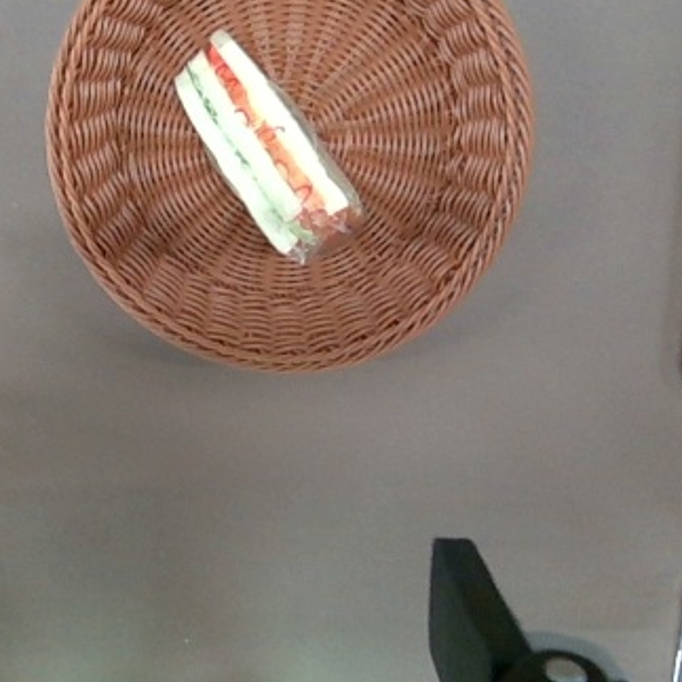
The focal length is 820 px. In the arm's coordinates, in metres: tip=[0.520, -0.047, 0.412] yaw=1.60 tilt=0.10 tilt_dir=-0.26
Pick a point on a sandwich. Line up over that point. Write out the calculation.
Sandwich: at (267, 144)
Going straight down, the gripper lands at: (252, 207)
Gap right in the picture: about 0.011 m
Gap up in the picture: about 0.051 m
Picture right, in the arm's axes = (cos(yaw), sin(yaw)) = (cos(1.60), sin(1.60)) = (-0.029, 1.000)
Picture up, in the arm's axes = (-sin(yaw), cos(yaw)) = (-1.000, -0.029)
Move = gap right * picture right + gap up * picture up = 0.011 * (-0.029, 1.000) + 0.051 * (-1.000, -0.029) = (-0.051, 0.010) m
Target = tip + move = (0.520, -0.047) + (-0.051, 0.010) = (0.469, -0.037) m
Distance to move = sqrt((-0.051)^2 + 0.010^2) = 0.052 m
Already lined up (within 0.02 m)? 0.052 >= 0.02, so no
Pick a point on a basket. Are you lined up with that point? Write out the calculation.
Basket: at (129, 224)
Going straight down, the gripper lands at: (252, 207)
Gap right in the picture: about -0.081 m
Gap up in the picture: about -0.008 m
Picture right, in the arm's axes = (cos(yaw), sin(yaw)) = (cos(1.60), sin(1.60)) = (-0.029, 1.000)
Picture up, in the arm's axes = (-sin(yaw), cos(yaw)) = (-1.000, -0.029)
Move = gap right * picture right + gap up * picture up = -0.081 * (-0.029, 1.000) + (-0.008) * (-1.000, -0.029) = (0.010, -0.081) m
Target = tip + move = (0.520, -0.047) + (0.010, -0.081) = (0.530, -0.128) m
Distance to move = sqrt(0.010^2 + (-0.081)^2) = 0.082 m
Lined up (within 0.02 m)? 0.082 >= 0.02, so no
